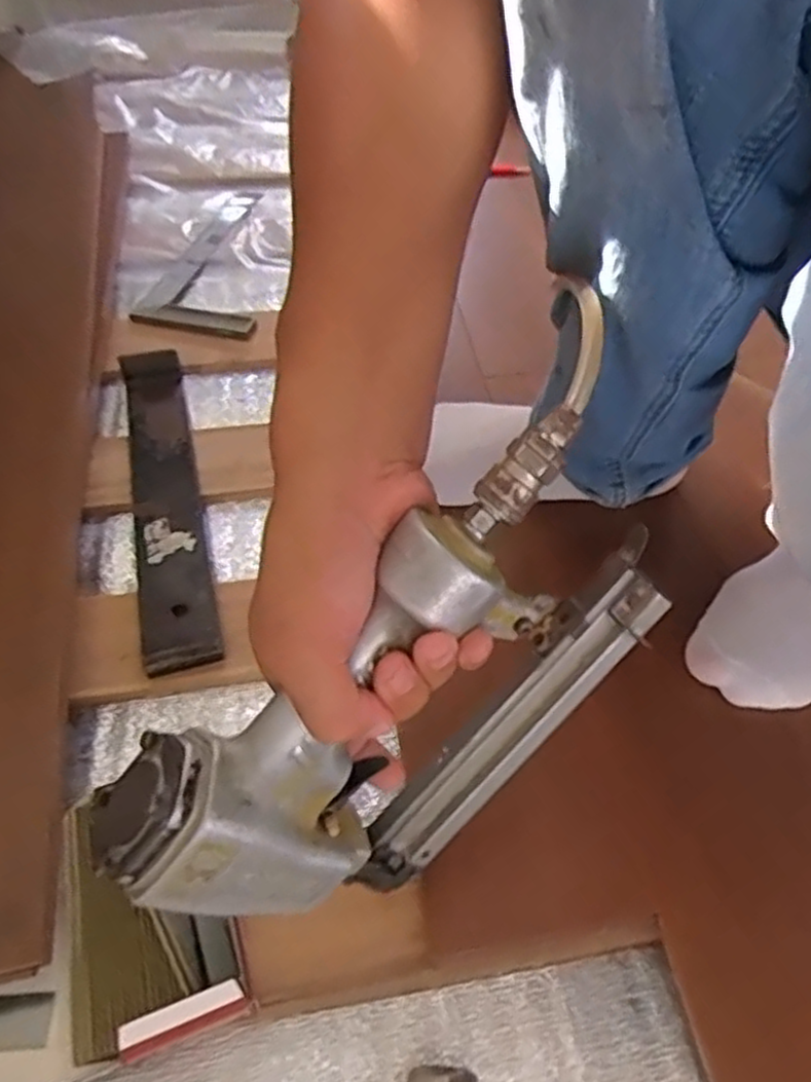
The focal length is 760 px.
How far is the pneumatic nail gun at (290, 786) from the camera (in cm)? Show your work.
Edges: (86, 825), (578, 414)
Actual span ≈ 29.7 cm
Span in pixels = √((578 - 86)² + (825 - 414)²) = 641 px
Depth = focal length × actual span / span in pixels = 760 × 29.7 / 641 = 35.2 cm
